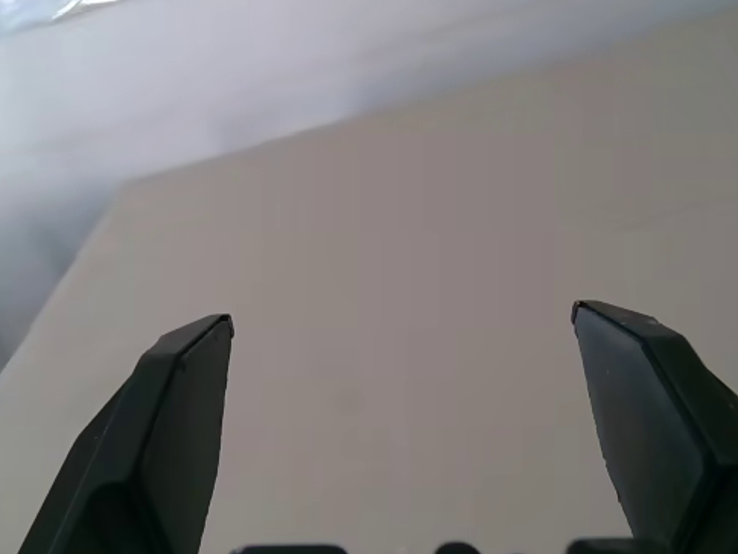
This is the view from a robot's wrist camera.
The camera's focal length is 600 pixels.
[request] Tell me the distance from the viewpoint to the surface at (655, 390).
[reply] About 0.090 meters
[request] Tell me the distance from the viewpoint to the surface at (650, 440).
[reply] About 0.090 meters
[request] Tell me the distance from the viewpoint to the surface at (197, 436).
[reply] About 0.098 meters
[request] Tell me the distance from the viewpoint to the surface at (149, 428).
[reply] About 0.081 meters
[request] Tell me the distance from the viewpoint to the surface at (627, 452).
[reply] About 0.097 meters
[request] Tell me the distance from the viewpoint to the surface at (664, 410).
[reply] About 0.086 meters
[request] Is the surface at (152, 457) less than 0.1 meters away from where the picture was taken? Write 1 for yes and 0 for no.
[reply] 1
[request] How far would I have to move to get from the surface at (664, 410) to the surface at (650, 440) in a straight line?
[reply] About 0.006 meters
